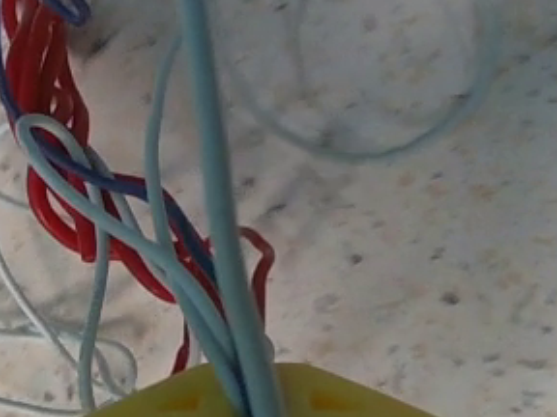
The range from the camera to pixel (x=399, y=126) is 0.129 m.
The camera's distance to pixel (x=432, y=58) comes out to 0.125 m.
In camera coordinates, pixel (x=281, y=62) has a depth of 0.133 m.
Pixel (x=351, y=336) is at a depth of 0.140 m.
The range from the camera to pixel (x=310, y=114) is 0.133 m.
In this image, the depth of pixel (x=345, y=122) is roughly 0.131 m.
Pixel (x=447, y=147) is at a depth of 0.127 m.
